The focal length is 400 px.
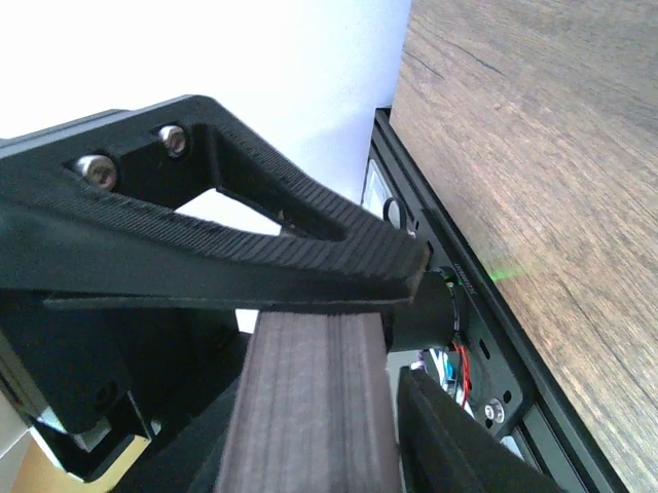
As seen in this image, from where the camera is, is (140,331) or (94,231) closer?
(94,231)

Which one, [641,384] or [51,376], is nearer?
[51,376]

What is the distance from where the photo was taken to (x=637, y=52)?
0.169 meters

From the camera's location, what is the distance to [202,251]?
71mm

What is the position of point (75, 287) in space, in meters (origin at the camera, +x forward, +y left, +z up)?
(0.069, 0.044, -0.007)

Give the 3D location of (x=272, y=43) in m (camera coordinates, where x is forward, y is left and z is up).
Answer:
(0.455, 0.062, 0.232)

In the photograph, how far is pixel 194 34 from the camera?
43.5cm

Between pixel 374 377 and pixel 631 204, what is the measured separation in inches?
6.67

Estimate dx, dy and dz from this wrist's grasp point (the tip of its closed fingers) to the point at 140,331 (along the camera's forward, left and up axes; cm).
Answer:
(1.4, 5.3, 1.1)

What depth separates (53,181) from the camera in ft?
0.250

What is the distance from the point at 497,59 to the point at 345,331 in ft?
0.862

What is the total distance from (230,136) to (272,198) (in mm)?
20

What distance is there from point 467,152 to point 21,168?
293 mm

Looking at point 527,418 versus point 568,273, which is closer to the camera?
point 568,273

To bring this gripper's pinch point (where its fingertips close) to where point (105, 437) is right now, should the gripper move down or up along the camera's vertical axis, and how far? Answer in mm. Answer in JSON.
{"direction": "down", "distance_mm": 20}

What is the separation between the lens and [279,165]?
3.71 inches

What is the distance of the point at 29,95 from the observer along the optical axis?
1.460ft

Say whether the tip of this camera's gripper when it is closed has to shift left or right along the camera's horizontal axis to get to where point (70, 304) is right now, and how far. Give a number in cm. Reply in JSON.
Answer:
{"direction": "left", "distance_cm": 4.9}

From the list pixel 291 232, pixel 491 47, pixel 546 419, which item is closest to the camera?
pixel 291 232

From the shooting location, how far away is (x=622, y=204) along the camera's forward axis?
0.180 m

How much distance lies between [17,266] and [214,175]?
5.1 cm

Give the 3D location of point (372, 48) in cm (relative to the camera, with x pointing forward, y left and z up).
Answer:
(47.9, -5.5, 23.7)

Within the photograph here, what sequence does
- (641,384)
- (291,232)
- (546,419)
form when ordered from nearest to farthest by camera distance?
(291,232) < (641,384) < (546,419)

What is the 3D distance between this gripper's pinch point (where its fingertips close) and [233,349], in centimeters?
5.5

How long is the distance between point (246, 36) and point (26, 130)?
0.931 feet

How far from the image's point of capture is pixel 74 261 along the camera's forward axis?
0.225ft

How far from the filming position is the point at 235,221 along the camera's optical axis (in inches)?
24.01
